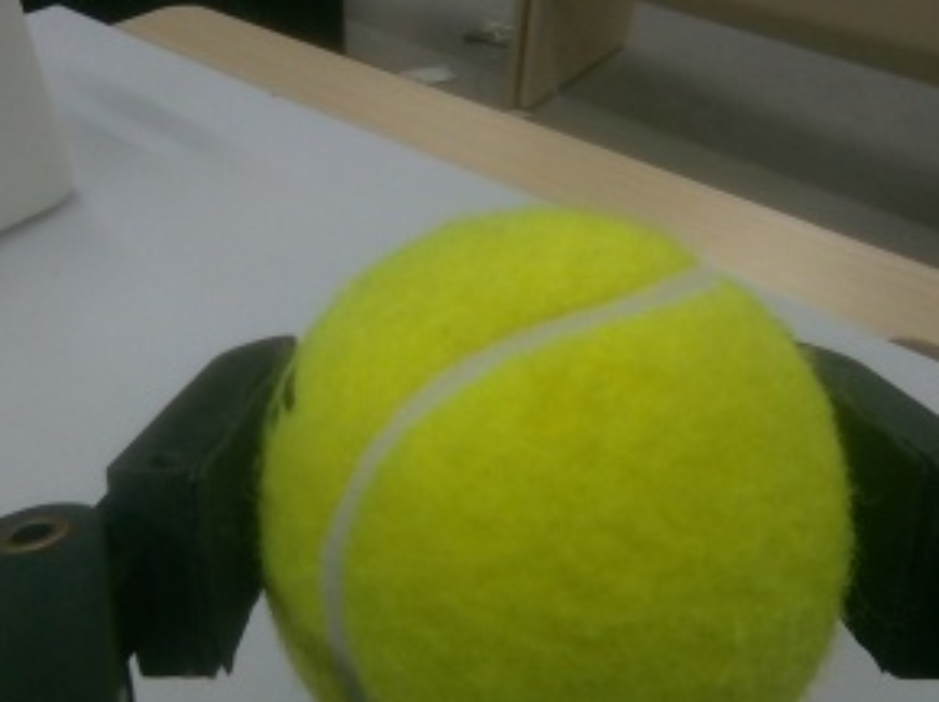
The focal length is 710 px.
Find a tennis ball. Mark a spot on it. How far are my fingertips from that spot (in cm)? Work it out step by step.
Where the fingertips would meet: pixel (520, 373), depth ≈ 11.2 cm
Tennis ball: pixel (558, 532), depth ≈ 6.0 cm
Forward = object depth - fingertip depth = 6.0 - 11.2 = -5.2 cm
Right of the fingertips ≈ -0.1 cm
Down from the fingertips ≈ 1.0 cm
Straight-line distance = √(forward² + right² + down²) = √((-5.2)² + (-0.1)² + 1.0²) = 5.3 cm
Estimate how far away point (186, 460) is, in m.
0.067
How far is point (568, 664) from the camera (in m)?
0.060
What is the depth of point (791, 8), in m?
1.344
